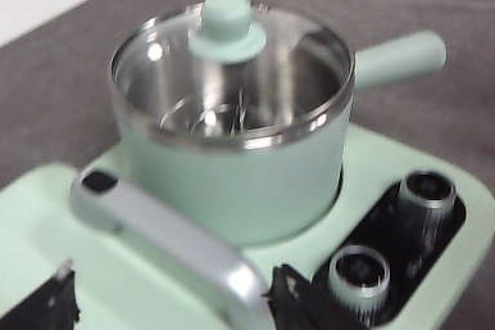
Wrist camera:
> lateral offset of the lid at (275, 62) from the gripper fingers?
right: 3 inches
> The lid at (275, 62): how far in front of the fingers, along the direction the hand points?
approximately 13 inches
